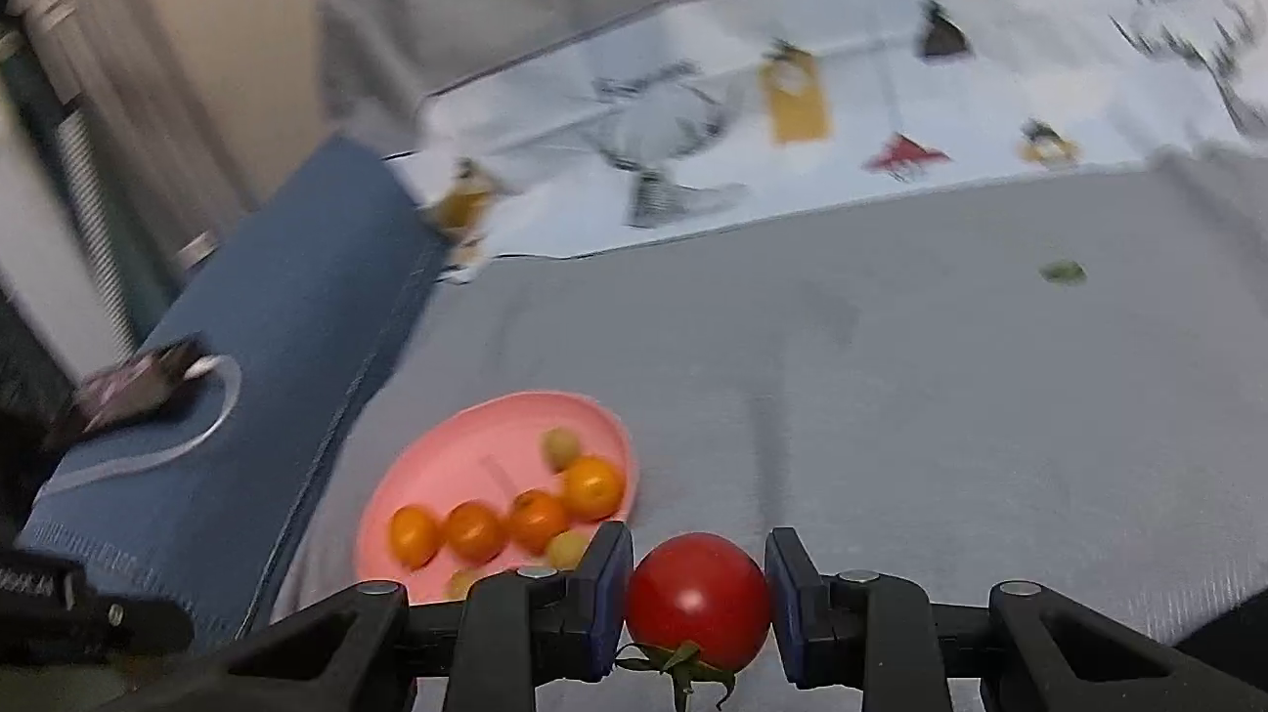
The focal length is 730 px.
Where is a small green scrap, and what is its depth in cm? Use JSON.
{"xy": [1068, 274], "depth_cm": 48.5}
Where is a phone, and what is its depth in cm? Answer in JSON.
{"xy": [150, 384], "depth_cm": 41.6}
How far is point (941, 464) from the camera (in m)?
0.402
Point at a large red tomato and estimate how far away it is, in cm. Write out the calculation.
Location: (698, 605)
Endpoints: (656, 670), (739, 549)
Apparent span = √((739 − 656)² + (670 − 549)²) = 147 px
Actual span ≈ 2.6 cm
Depth = focal length × actual span / apparent span = 730 × 2.6 / 147 = 12.9 cm
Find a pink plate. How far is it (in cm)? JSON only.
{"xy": [481, 455], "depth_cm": 51.0}
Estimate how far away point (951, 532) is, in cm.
36.6
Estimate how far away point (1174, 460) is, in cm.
34.7
